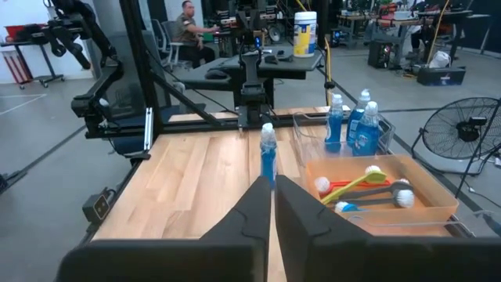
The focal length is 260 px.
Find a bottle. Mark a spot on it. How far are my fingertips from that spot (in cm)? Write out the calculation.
Where the fingertips would meet: pixel (273, 186), depth ≈ 10.9 cm
Bottle: pixel (368, 128), depth ≈ 67.0 cm
Forward = object depth − fingertip depth = 67.0 − 10.9 = 56.1 cm
Right of the fingertips ≈ 30.6 cm
Down from the fingertips ≈ -5.9 cm
Straight-line distance = √(forward² + right² + down²) = √(56.1² + 30.6² + (-5.9)²) = 64.2 cm
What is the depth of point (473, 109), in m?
1.822
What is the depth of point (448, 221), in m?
0.474
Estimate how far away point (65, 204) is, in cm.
186.7
